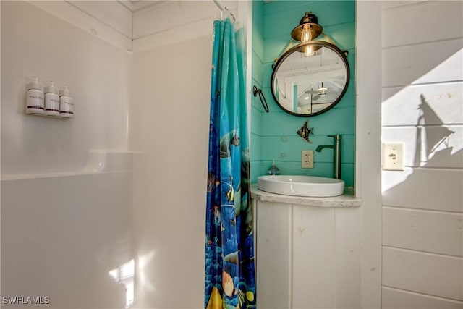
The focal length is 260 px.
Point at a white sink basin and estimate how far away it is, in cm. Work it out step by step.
Location: (301, 185)
Endpoints: (257, 183), (343, 187)
Apparent size = √((343 - 257)² + (187 - 183)²) = 86 px
Real size ≈ 40.1 cm
Depth = focal length · real size / apparent size = 260 · 40.1 / 86 = 121.2 cm
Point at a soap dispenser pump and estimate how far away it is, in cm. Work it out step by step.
Location: (35, 98)
Endpoints: (34, 77), (35, 113)
Apparent size = √((35 - 34)² + (113 - 77)²) = 36 px
Real size ≈ 16.5 cm
Depth = focal length · real size / apparent size = 260 · 16.5 / 36 = 119.2 cm
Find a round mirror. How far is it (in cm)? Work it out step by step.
Location: (309, 78)
Endpoints: (277, 103), (343, 53)
Apparent size = √((343 - 277)² + (103 - 53)²) = 83 px
Real size ≈ 49.1 cm
Depth = focal length · real size / apparent size = 260 · 49.1 / 83 = 153.8 cm
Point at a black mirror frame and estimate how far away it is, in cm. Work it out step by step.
Location: (295, 50)
Endpoints: (273, 98), (346, 51)
Apparent size = √((346 - 273)² + (98 - 51)²) = 87 px
Real size ≈ 48.8 cm
Depth = focal length · real size / apparent size = 260 · 48.8 / 87 = 145.8 cm
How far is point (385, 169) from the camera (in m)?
1.13
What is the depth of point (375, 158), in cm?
112.8
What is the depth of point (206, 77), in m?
1.49
